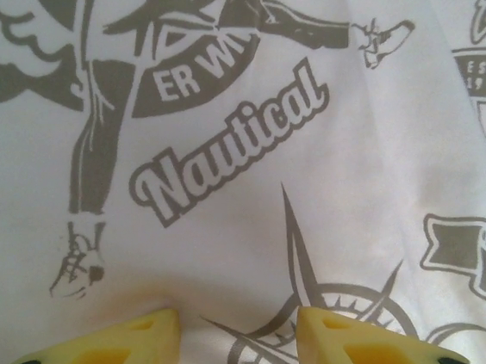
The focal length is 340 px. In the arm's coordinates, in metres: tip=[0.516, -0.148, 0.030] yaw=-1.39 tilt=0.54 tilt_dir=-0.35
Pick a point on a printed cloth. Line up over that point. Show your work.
Printed cloth: at (210, 105)
Spot straight below the gripper: (229, 318)
Offset right in the picture ≈ -0.006 m
Offset up in the picture ≈ 0.061 m
Picture right, in the arm's axes = (cos(yaw), sin(yaw)) = (cos(-1.39), sin(-1.39)) = (0.180, -0.984)
Picture up, in the arm's axes = (-sin(yaw), cos(yaw)) = (0.984, 0.180)
Move = offset right × picture right + offset up × picture up = -0.006 × (0.180, -0.984) + 0.061 × (0.984, 0.180) = (0.059, 0.017) m
Goal = tip + move = (0.516, -0.148) + (0.059, 0.017) = (0.575, -0.131) m
Length of the move = √(0.059² + 0.017²) = 0.061 m
Already lined up (within 0.02 m)? 0.061 ≥ 0.02, so no
